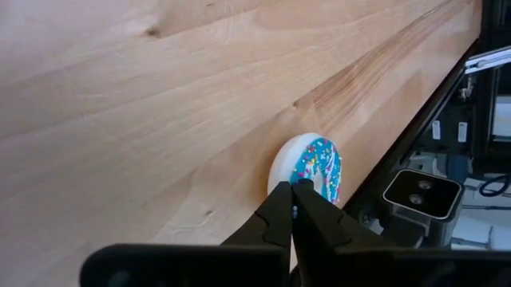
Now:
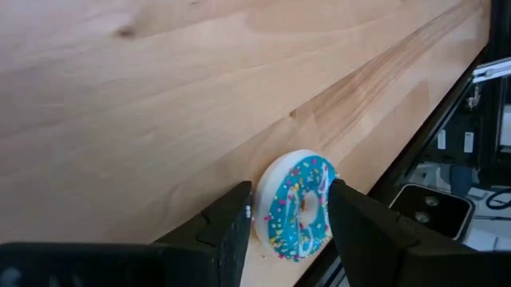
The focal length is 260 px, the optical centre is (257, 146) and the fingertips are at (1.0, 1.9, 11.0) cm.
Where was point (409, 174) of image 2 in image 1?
[404, 161]
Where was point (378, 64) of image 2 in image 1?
[373, 56]
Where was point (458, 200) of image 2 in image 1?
[450, 183]
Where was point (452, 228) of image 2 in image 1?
[443, 208]
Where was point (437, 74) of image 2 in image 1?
[430, 65]
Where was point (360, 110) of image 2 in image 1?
[357, 100]
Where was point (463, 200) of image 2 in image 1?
[454, 183]
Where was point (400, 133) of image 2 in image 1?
[395, 122]
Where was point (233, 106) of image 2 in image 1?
[243, 97]
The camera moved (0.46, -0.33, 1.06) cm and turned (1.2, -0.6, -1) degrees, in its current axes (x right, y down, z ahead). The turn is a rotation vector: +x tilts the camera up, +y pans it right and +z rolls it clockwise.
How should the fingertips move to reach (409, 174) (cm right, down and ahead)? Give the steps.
In image 1: (404, 161)
Lens distortion: small
With the camera's turn undone = (404, 161) rotated by (-1.2, 0.6, 1) degrees = (408, 169)
Disparity in y = 169 − 174 = -5 px, too small to triangulate
Depth by eye ≈ 22.1 cm
Right of the camera ≈ 13.1 cm
Down from the camera ≈ 2.4 cm
Offset = (right, down, depth) − fingertips = (13.1, 2.4, 22.1) − (1.0, 1.9, 11.0) = (12.1, 0.5, 11.1) cm
Between the fingers? no
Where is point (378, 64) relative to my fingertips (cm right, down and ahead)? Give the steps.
In image 1: (373, 56)
Lens distortion: small
With the camera's turn undone = (373, 56) rotated by (-1.2, 0.6, 1) degrees = (377, 64)
Disparity in x = 377 − 378 = -1 px, too small to triangulate
Depth by eye ≈ 17.1 cm
Right of the camera = (x − centre x) × depth ÷ focal length = (378 − 257) × 17.1 ÷ 260 = 8.0 cm
Down from the camera = (y − centre y) × depth ÷ focal length = (64 − 146) × 17.1 ÷ 260 = -5.4 cm
Offset = (right, down, depth) − fingertips = (8.0, -5.4, 17.1) − (1.0, 1.9, 11.0) = (7.0, -7.3, 6.1) cm
Between the fingers? no
